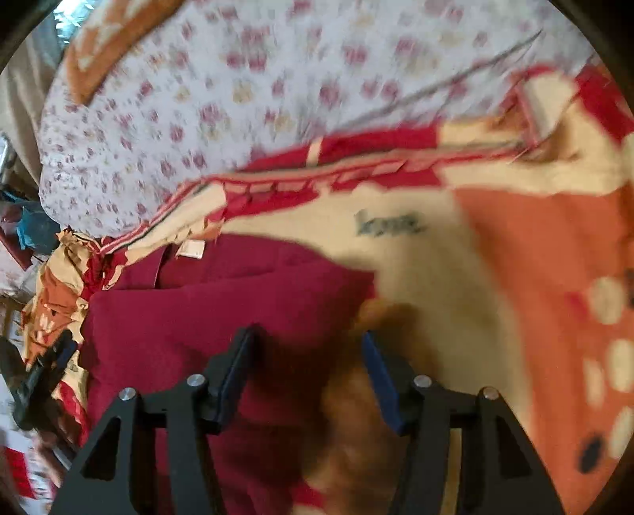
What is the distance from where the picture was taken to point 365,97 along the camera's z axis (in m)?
0.203

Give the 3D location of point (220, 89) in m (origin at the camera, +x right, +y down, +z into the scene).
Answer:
(-0.105, -0.223, 0.224)

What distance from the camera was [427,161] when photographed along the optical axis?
0.203m

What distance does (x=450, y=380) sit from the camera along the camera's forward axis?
0.105 m

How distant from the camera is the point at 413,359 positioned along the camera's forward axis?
121 millimetres

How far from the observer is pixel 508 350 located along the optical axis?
3.69 inches

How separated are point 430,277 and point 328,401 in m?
0.099

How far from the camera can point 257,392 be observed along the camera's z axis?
122 mm

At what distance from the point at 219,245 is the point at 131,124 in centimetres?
28.9

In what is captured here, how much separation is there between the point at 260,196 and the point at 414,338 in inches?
8.61

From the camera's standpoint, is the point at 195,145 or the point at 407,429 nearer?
the point at 407,429

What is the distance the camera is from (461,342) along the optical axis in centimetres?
11.3

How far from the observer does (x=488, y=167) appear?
0.172m

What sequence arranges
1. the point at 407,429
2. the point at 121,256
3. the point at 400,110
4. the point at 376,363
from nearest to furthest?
1. the point at 407,429
2. the point at 376,363
3. the point at 400,110
4. the point at 121,256

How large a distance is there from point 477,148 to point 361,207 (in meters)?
0.150

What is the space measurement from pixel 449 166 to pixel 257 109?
219 millimetres

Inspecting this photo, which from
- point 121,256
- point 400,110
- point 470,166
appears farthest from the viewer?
point 121,256

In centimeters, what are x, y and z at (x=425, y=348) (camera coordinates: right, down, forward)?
(6.8, 4.4, 12.2)

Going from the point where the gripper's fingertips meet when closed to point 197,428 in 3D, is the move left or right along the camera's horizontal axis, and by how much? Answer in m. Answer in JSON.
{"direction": "left", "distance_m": 0.033}

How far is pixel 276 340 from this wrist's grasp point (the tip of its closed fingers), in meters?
0.018

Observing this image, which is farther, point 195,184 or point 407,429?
point 195,184

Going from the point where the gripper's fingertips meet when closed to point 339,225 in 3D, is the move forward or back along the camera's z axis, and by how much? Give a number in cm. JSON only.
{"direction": "forward", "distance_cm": 6.9}

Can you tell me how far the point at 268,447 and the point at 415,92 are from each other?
32.7cm

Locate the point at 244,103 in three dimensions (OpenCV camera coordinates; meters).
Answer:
(-0.073, -0.198, 0.231)

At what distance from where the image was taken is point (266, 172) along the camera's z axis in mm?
261

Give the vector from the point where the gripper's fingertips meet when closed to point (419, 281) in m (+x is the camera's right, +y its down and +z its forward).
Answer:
(0.072, -0.030, 0.016)

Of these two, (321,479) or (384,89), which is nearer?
(321,479)
